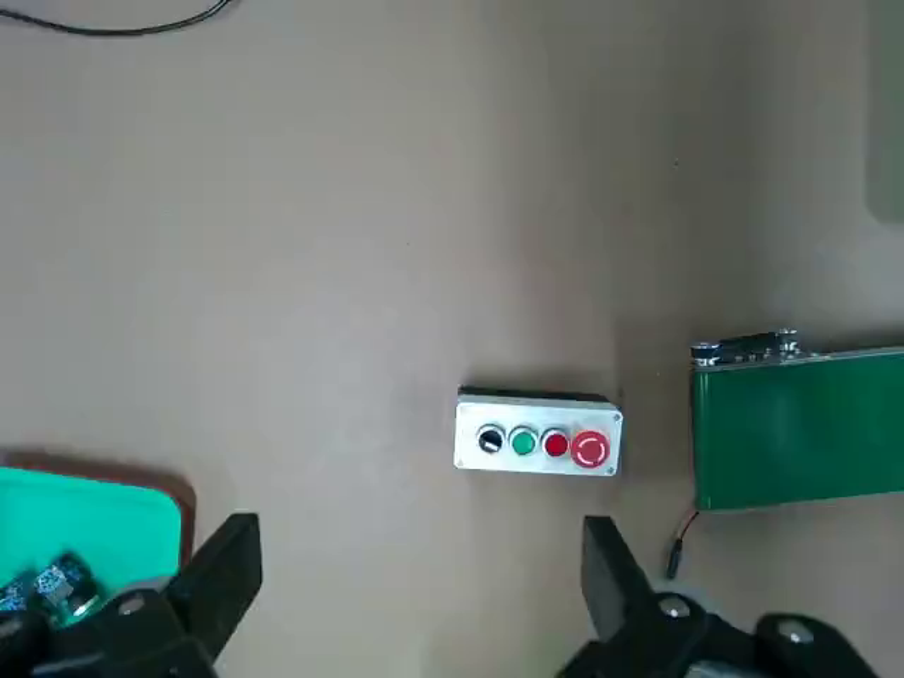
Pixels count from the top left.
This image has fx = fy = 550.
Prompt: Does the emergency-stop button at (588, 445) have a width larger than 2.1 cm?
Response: Yep.

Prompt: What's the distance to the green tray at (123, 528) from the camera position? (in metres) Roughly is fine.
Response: 0.64 m.

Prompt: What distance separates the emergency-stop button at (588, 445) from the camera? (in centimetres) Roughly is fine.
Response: 55 cm.

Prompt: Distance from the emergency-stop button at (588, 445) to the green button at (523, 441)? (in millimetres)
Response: 64 mm.

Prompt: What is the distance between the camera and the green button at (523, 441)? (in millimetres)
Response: 555 mm.

